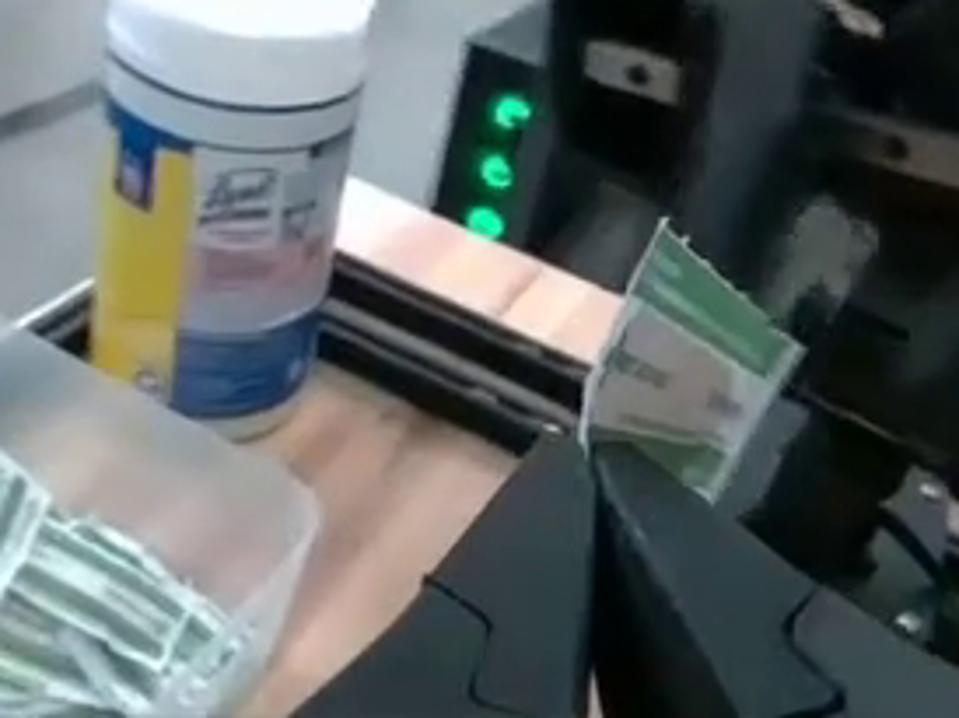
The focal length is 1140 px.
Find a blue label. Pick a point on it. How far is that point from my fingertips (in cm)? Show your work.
Where the fingertips would meet: at (599, 512), depth ≈ 11.0 cm
Blue label: at (246, 373), depth ≈ 52.1 cm
Forward = object depth - fingertip depth = 52.1 - 11.0 = 41.1 cm
Right of the fingertips ≈ -12.4 cm
Down from the fingertips ≈ 0.8 cm
Distance = √(forward² + right² + down²) = √(41.1² + (-12.4)² + 0.8²) = 42.9 cm
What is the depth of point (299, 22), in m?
0.441
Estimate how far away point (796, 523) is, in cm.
52.1
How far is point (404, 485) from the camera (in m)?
0.550
